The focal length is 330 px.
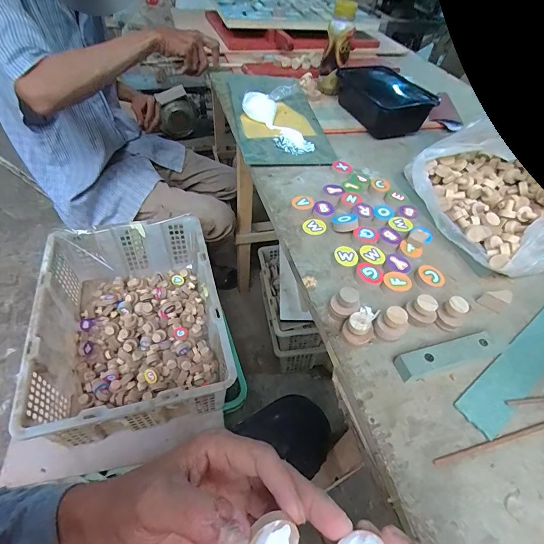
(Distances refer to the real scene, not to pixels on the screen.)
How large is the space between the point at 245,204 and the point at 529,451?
0.847 meters

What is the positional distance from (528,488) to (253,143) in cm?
50.6

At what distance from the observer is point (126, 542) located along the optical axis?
196mm

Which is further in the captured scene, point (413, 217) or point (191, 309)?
point (191, 309)

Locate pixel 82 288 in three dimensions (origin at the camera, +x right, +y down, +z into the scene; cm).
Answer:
(-52.7, 4.5, 90.7)

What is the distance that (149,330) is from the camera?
0.749 meters

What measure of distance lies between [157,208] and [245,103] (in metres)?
0.488

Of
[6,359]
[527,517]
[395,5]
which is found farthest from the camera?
[395,5]

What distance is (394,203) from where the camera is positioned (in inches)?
17.80

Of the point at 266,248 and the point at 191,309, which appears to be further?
the point at 266,248

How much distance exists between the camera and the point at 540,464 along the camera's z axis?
0.254 metres

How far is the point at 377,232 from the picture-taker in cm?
40.2

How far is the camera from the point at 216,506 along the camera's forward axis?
173mm

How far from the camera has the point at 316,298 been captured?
1.127 ft

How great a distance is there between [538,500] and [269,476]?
8.12 inches

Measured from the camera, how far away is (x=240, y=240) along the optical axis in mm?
1074

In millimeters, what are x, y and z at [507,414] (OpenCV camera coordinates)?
(199, 120, 277)

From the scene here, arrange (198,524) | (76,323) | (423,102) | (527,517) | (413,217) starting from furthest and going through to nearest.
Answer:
(76,323)
(423,102)
(413,217)
(527,517)
(198,524)

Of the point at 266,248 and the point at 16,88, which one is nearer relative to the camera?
the point at 16,88

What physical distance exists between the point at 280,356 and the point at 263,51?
0.819m

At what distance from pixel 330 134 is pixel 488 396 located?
46.6cm

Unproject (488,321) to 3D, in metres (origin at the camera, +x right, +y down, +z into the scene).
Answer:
(0.224, 0.051, 0.338)

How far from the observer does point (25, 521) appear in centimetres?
23.3
